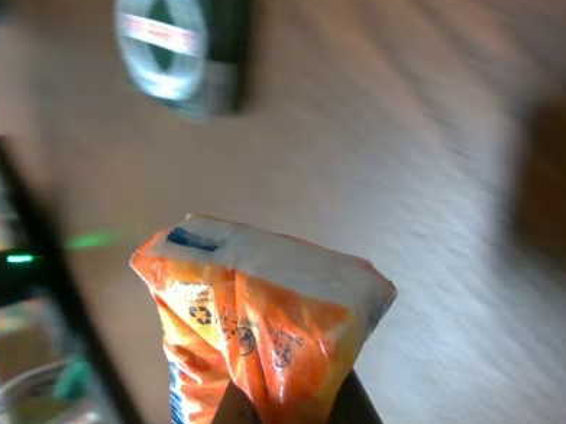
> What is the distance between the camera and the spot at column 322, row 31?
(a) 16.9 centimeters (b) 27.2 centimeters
a
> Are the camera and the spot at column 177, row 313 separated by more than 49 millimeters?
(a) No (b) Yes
b
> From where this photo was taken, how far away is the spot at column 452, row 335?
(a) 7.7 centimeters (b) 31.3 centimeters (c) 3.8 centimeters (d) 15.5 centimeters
d
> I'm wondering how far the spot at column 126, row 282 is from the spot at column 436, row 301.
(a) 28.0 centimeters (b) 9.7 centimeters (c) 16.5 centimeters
a
